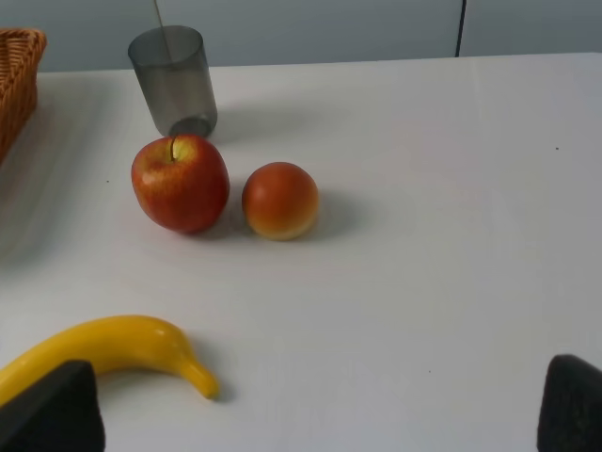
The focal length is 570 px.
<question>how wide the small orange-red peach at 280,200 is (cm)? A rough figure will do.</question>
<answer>6 cm.</answer>
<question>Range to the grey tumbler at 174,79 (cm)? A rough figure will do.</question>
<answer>52 cm.</answer>
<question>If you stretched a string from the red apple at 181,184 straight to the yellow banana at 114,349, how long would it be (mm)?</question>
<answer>136 mm.</answer>
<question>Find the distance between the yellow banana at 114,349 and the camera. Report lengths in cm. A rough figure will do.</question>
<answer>39 cm.</answer>
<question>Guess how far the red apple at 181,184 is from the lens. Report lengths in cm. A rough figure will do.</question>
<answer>45 cm.</answer>
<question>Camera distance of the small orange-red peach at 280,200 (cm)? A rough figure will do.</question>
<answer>45 cm.</answer>
